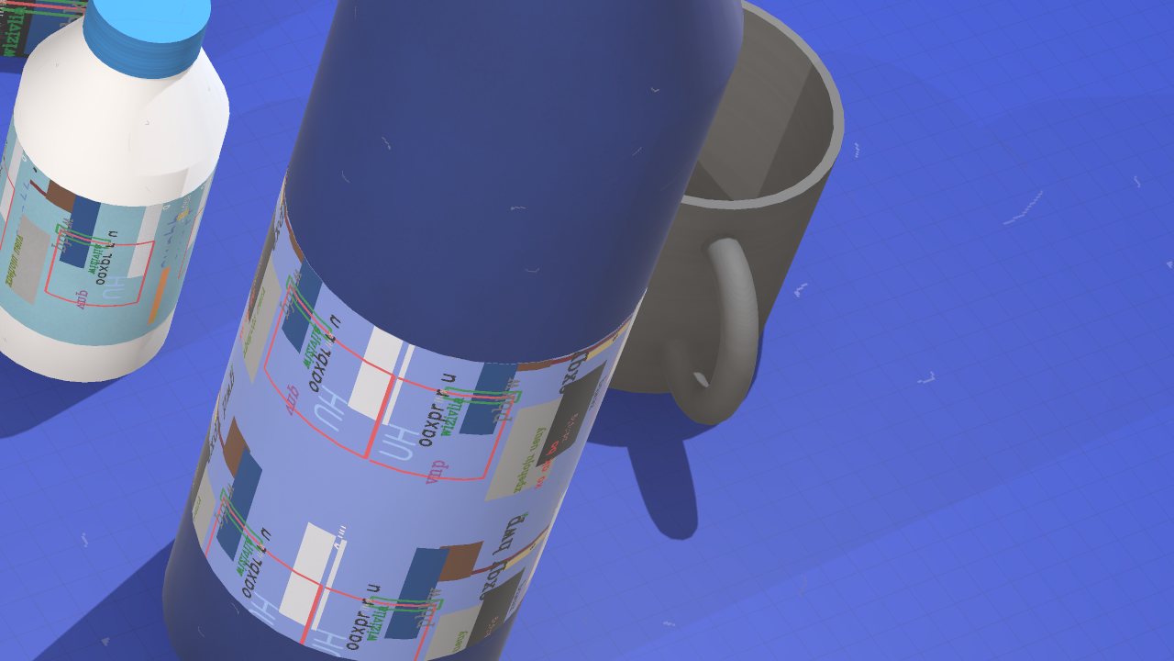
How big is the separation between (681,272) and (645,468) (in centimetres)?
5.7

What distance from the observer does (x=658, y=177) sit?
1.039 metres

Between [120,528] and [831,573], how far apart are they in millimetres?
192

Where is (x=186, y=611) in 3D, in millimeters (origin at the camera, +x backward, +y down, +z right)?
(-1178, 70, -100)

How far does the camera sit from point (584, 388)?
1096mm

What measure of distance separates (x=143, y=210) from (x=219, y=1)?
0.542 feet

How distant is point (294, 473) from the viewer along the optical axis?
3.651 ft

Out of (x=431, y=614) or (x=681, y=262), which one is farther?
(x=681, y=262)

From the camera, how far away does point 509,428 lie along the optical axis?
1.090 meters

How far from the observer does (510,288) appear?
105.0 cm

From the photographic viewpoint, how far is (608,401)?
128.1 cm

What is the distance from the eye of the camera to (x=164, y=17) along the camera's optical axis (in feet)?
3.829

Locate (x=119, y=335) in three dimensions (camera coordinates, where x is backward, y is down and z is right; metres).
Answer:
(-1.228, 0.001, -0.122)

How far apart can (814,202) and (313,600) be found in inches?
7.97

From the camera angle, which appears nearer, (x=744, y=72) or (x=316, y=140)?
(x=316, y=140)

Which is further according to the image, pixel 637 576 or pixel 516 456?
pixel 637 576

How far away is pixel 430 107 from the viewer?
1.017 metres
